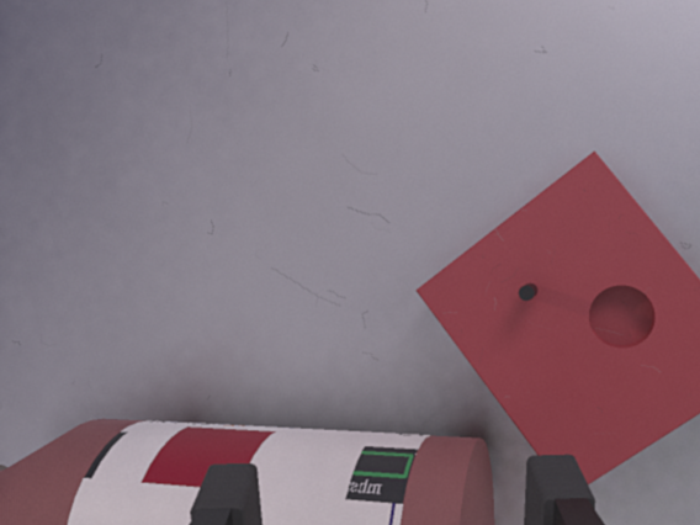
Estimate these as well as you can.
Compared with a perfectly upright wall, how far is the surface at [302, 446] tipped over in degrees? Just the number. 16
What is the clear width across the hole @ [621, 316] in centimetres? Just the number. 1.7
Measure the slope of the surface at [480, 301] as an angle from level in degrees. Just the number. 0
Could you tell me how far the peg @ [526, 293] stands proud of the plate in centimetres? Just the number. 1.2
